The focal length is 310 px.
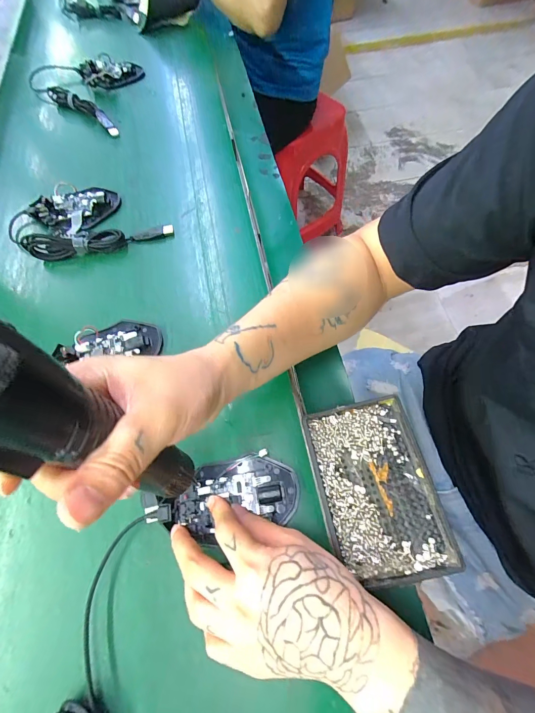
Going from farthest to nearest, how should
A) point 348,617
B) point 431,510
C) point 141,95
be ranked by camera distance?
point 141,95, point 431,510, point 348,617

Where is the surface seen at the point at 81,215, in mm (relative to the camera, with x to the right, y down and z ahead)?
(-258, -196, 435)

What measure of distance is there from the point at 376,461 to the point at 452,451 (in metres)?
0.16

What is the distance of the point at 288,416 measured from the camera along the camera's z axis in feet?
1.03

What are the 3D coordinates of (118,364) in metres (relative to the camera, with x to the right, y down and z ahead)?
(-0.083, 0.004, 0.173)

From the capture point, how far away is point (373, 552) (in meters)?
0.24

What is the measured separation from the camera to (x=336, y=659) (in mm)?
183

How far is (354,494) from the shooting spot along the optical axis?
0.26m

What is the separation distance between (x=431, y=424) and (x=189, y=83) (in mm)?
710

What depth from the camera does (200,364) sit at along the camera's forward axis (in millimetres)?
193

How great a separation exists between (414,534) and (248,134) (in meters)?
0.57

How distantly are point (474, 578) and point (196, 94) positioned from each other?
2.733 feet

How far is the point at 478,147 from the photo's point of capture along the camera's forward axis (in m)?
0.21

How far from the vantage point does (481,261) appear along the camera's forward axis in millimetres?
234

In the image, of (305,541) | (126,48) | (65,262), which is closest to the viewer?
(305,541)

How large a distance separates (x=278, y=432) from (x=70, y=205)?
43.3 cm

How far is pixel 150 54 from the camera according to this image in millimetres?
723

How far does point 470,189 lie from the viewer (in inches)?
8.37

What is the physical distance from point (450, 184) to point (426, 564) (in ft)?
0.93

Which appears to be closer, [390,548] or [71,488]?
[71,488]

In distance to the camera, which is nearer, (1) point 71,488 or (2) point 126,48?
(1) point 71,488

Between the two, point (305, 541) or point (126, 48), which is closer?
point (305, 541)

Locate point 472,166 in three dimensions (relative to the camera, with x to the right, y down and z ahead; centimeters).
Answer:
(13.8, -12.8, 21.1)
